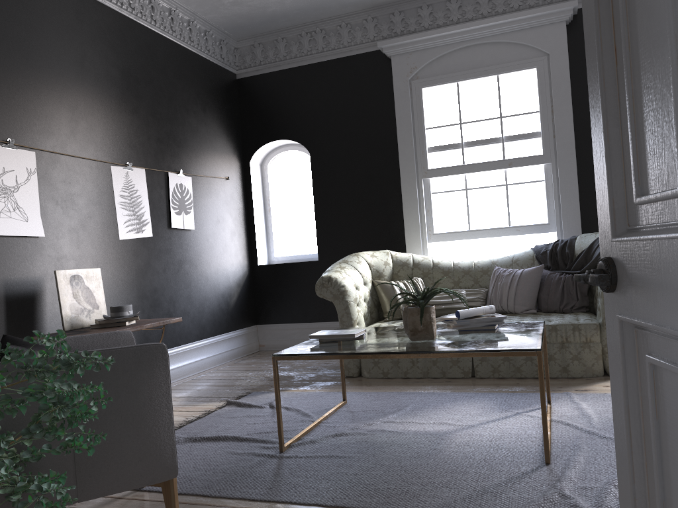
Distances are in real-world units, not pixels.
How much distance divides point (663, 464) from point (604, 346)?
12.2 ft

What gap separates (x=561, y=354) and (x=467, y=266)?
152cm

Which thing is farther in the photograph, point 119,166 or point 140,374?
point 119,166

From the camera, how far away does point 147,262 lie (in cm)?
558

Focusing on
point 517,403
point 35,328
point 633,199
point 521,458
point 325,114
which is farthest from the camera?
point 325,114

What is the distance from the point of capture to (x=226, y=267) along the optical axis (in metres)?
6.90

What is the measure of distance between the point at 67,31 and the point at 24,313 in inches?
92.7

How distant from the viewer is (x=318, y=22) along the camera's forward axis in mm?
6927

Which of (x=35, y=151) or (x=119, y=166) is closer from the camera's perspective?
(x=35, y=151)

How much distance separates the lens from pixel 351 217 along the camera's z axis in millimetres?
6987

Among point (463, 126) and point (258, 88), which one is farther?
point (258, 88)

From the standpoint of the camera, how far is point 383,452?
3.18m

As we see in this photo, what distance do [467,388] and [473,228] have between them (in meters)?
2.43

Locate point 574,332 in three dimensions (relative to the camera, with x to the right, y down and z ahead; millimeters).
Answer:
(1855, 526, 4626)

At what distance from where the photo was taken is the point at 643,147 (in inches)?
44.1

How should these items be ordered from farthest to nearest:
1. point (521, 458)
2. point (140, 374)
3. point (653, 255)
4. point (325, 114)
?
point (325, 114) → point (521, 458) → point (140, 374) → point (653, 255)

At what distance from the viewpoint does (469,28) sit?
621 cm

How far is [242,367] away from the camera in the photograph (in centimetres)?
630

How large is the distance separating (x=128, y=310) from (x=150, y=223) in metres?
1.54

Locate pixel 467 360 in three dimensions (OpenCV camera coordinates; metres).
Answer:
(1.08, 0.79, 4.91)

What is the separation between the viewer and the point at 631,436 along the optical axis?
1.25m

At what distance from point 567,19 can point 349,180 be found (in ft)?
9.34

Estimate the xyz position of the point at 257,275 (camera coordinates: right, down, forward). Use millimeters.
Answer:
(-1029, 124, 7448)
